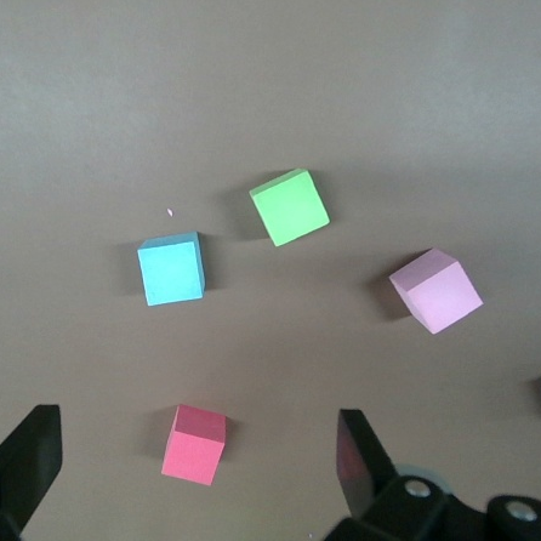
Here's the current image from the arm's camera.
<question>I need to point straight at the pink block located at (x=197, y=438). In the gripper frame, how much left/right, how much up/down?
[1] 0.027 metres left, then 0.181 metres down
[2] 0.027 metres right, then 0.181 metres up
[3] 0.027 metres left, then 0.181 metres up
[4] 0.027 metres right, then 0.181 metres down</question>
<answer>1</answer>
